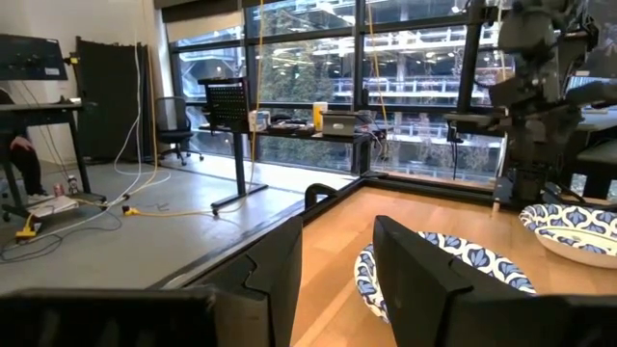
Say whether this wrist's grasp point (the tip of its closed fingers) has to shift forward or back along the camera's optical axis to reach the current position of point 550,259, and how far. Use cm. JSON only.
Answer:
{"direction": "forward", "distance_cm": 35.5}

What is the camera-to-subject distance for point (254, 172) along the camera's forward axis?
385.0 cm

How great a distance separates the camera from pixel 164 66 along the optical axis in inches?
165.21

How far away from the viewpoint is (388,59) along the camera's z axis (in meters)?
3.208

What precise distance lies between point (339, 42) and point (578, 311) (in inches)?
142.70

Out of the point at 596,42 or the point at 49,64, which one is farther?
the point at 49,64

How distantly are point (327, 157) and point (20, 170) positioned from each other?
9.742ft

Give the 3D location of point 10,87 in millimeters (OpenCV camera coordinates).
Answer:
(-2368, -703, 2431)

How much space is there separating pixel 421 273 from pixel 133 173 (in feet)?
15.444

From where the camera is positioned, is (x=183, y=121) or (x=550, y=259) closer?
(x=550, y=259)

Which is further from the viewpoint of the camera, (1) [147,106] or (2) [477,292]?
(1) [147,106]

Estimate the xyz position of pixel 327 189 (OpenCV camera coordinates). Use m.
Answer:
(0.036, 0.029, 0.711)

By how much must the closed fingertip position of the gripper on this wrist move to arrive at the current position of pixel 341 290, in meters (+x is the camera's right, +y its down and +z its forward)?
(0.029, 0.128, 0.292)

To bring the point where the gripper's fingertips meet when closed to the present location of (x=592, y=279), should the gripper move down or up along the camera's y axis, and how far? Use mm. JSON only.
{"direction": "down", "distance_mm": 119}

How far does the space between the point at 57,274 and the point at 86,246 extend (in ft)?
1.205

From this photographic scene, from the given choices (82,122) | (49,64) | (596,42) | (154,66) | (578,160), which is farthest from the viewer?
(154,66)

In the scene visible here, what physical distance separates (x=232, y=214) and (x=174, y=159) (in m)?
2.105

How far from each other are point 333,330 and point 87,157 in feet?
14.253

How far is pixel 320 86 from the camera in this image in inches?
138.24

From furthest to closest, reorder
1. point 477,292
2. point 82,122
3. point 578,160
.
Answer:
point 82,122 > point 578,160 > point 477,292

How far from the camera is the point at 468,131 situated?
1152mm

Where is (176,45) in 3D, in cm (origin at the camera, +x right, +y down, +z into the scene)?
(-184.0, -179.0, 423.6)

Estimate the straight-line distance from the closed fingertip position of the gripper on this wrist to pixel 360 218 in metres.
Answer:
0.522

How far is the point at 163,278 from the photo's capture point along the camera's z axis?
74.51 inches

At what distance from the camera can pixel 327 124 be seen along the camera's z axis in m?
2.225

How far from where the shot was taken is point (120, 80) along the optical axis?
12.454 ft

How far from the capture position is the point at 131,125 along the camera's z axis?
12.951ft
